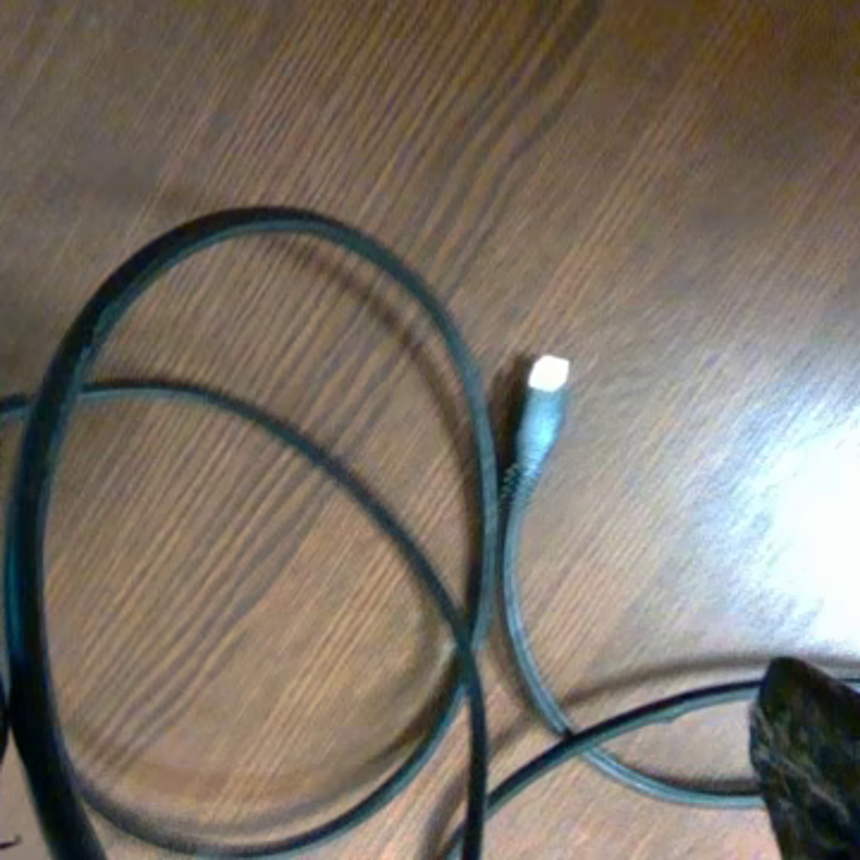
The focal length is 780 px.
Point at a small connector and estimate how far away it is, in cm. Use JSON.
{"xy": [543, 407], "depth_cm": 24.3}
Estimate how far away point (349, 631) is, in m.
0.26
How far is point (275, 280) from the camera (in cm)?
24.7
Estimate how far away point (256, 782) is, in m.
0.26
